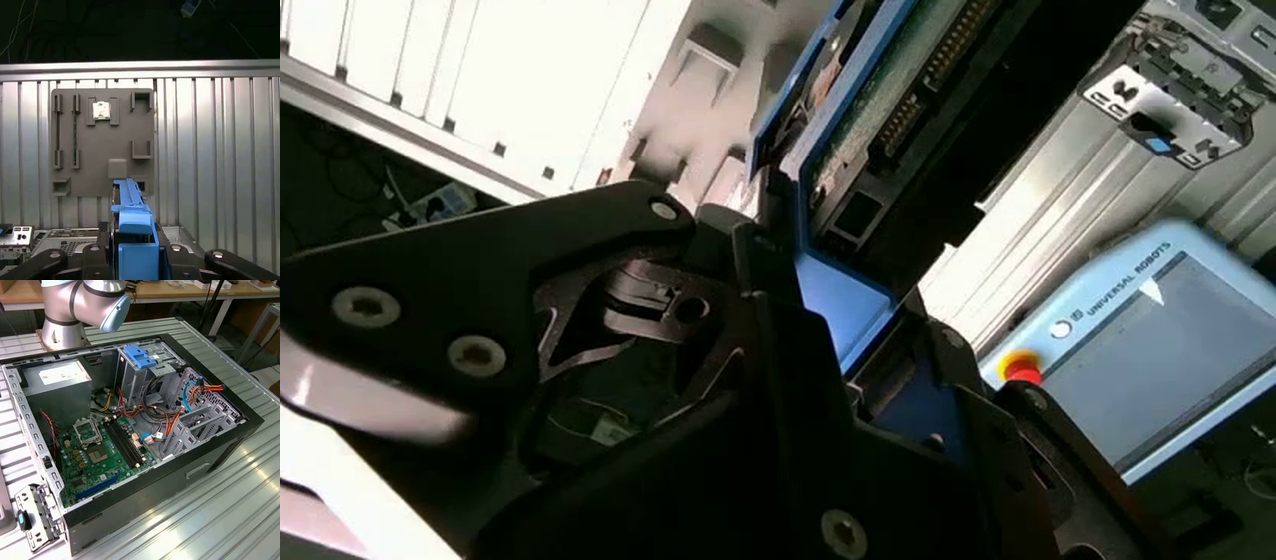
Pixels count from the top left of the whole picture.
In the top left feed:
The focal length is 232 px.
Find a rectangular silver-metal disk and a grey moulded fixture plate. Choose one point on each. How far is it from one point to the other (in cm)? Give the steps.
Rectangular silver-metal disk: at (129, 200), depth ≈ 17.3 cm
Grey moulded fixture plate: at (105, 146), depth ≈ 46.5 cm
Difference in the image plane ≈ 4.9 cm
Depth difference = 46.5 - 17.3 = 29.2 cm
Total distance = √(difference in the image plane² + depth difference²) = √(4.9² + 29.2²) = 29.6 cm
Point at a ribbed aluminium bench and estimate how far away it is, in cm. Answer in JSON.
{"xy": [234, 175], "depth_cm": 47.5}
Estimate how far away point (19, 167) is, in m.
0.475
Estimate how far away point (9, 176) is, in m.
0.475
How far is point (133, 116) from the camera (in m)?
0.466
